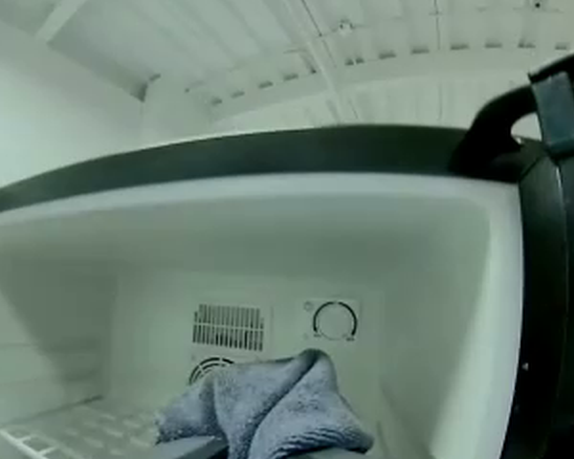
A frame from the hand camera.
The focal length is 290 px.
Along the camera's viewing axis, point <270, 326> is 30.3 centimetres out.
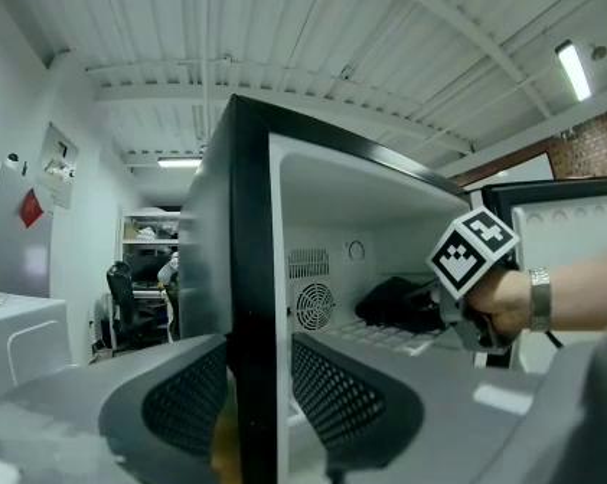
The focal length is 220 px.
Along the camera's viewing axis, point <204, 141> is 283.3 centimetres out.
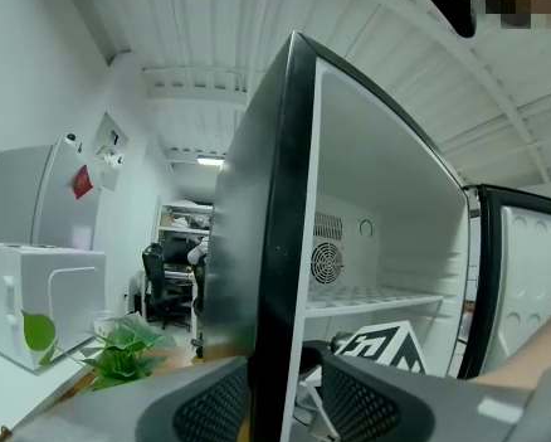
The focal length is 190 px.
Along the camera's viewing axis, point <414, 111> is 185.3 centimetres out.
